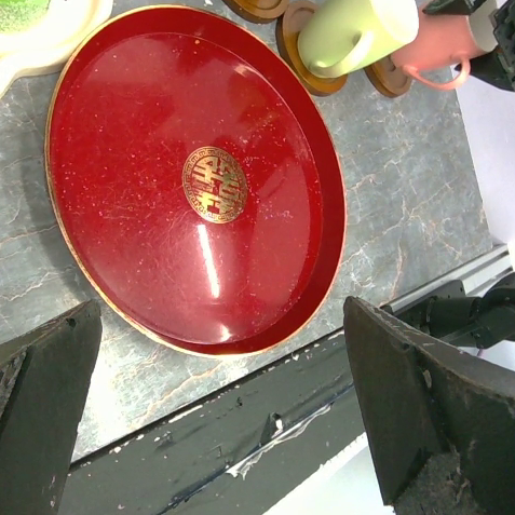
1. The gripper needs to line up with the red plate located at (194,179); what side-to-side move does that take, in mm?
Close to 25mm left.
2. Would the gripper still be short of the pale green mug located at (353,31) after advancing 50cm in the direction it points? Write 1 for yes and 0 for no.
0
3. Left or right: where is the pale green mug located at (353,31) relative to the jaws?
My answer: right.
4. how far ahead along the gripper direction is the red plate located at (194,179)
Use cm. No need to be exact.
I'd say 21cm.
